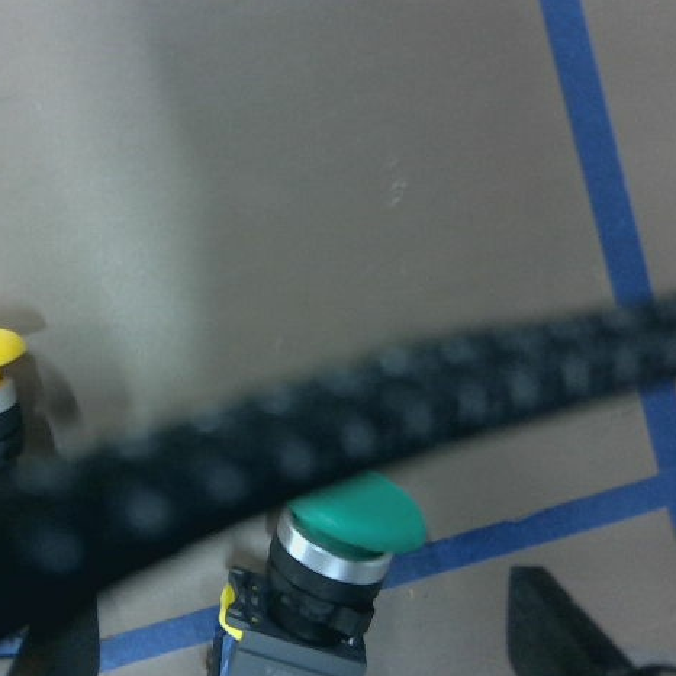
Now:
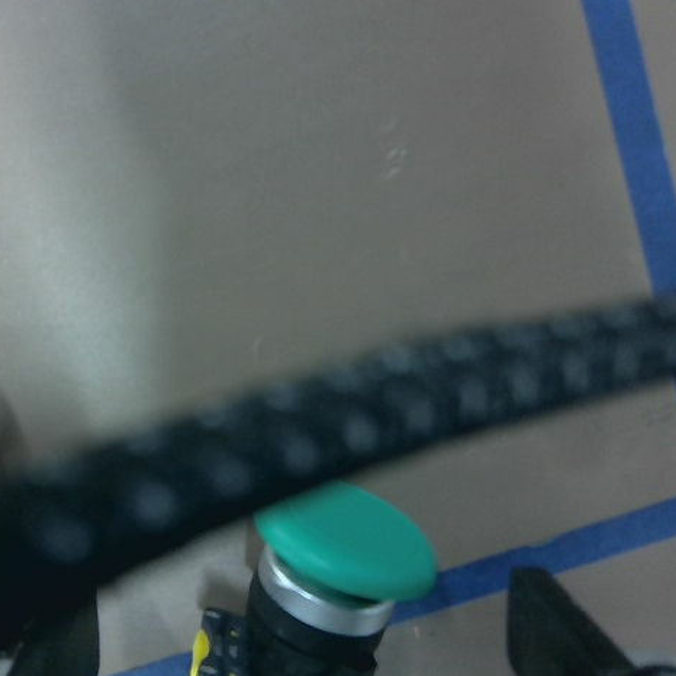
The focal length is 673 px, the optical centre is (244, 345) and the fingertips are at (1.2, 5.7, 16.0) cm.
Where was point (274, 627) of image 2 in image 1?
[290, 577]
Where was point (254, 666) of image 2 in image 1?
[272, 611]
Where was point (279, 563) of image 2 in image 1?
[295, 523]
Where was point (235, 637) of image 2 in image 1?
[256, 591]
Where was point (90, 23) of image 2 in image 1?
[148, 77]
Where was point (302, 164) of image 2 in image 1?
[319, 194]
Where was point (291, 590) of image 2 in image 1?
[306, 545]
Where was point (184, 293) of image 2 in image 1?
[219, 300]
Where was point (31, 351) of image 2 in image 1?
[90, 346]
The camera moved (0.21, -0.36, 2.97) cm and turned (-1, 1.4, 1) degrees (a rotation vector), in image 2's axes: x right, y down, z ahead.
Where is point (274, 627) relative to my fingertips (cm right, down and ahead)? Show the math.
Match in image 1: (290, 577)
Lens distortion: small
Corrected for the turn = (290, 577) rotated by (1, -1.4, -1) degrees = (277, 563)
Parallax in y = 563 − 627 = -64 px
Pixels from centre = 563 − 345 = 218 px
Depth = (focal length × move down − pixels from centre × move ahead) ÷ parallax = (673 × (-0.36) − 218 × 2.97) ÷ (-64) = (-242.28 − 647.46) ÷ (-64) = -889.74 ÷ (-64) = 13.9 cm
Right of the camera = (x − centre x) × depth ÷ focal length = (274 − 244) × 13.9 ÷ 673 = 0.6 cm
Down from the camera = (y − centre y) × depth ÷ focal length = (627 − 345) × 13.9 ÷ 673 = 5.8 cm
From the fingertips = (right, down, depth) − fingertips = (0.6, 5.8, 13.9) − (1.2, 5.7, 16.0) = (-0.6, 0.1, -2.1) cm
Would closing now pinch that exact spot? yes
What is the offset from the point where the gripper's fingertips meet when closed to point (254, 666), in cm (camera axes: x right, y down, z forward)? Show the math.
Match in image 1: (272, 611)
Lens distortion: small
Corrected for the turn = (272, 611) rotated by (1, -1.4, -1) degrees = (260, 597)
Parallax in y = 597 − 666 = -69 px
Pixels from centre = 597 − 345 = 252 px
Depth = (focal length × move down − pixels from centre × move ahead) ÷ parallax = (673 × (-0.36) − 252 × 2.97) ÷ (-69) = (-242.28 − 748.44) ÷ (-69) = -990.72 ÷ (-69) = 14.4 cm
Right of the camera = (x − centre x) × depth ÷ focal length = (254 − 244) × 14.4 ÷ 673 = 0.2 cm
Down from the camera = (y − centre y) × depth ÷ focal length = (666 − 345) × 14.4 ÷ 673 = 6.9 cm
From the fingertips = (right, down, depth) − fingertips = (0.2, 6.9, 14.4) − (1.2, 5.7, 16.0) = (-1.0, 1.2, -1.6) cm
Would closing now pinch that exact spot? yes
